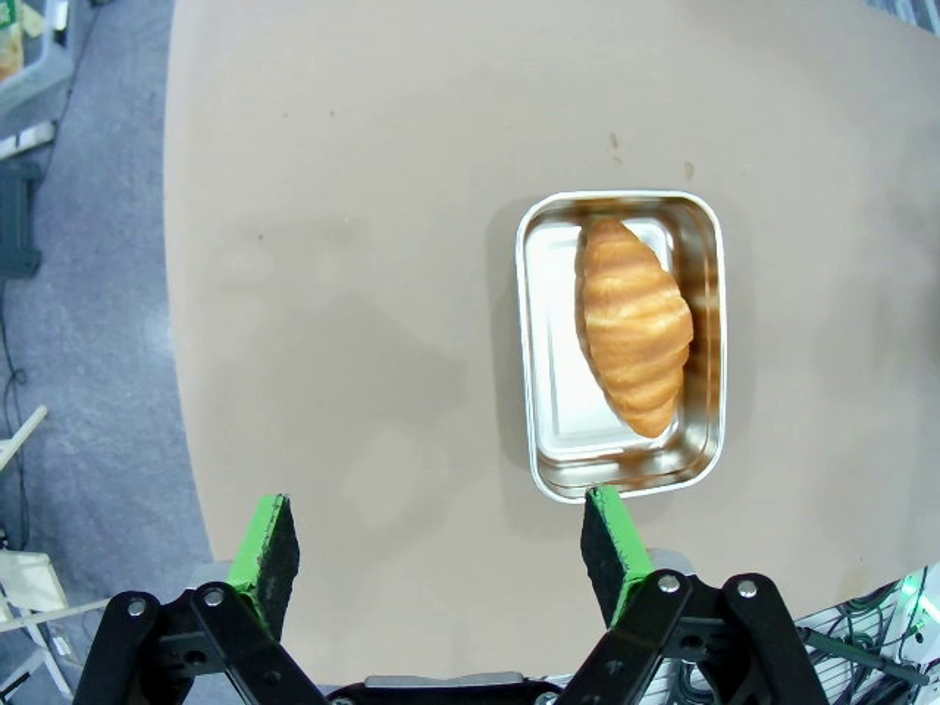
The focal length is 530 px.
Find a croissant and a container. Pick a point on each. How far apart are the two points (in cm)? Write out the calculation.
Croissant: at (632, 309), depth ≈ 30.4 cm
Container: at (582, 447), depth ≈ 36.9 cm
Offset across the image ≈ 9.3 cm
Depth offset = 36.9 − 30.4 = 6.5 cm
Straight-line distance = √(offset across the image² + depth offset²) = √(9.3² + 6.5²) = 11.3 cm
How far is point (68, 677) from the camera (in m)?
1.50
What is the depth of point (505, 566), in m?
0.39
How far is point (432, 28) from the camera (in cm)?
31.5
